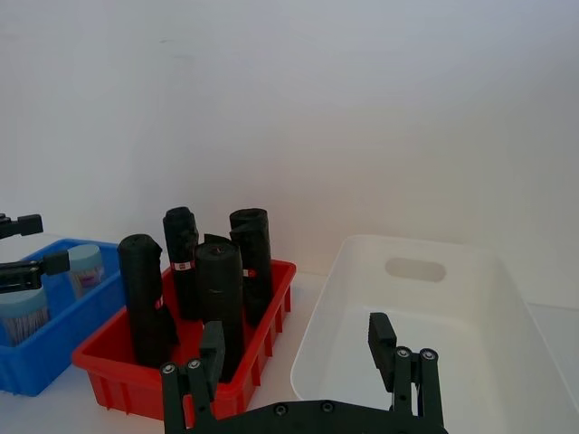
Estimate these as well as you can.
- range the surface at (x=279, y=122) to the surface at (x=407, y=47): 20 centimeters
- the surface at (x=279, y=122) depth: 54 centimeters
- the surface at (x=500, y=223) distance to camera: 50 centimeters
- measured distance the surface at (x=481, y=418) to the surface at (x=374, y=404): 10 centimeters
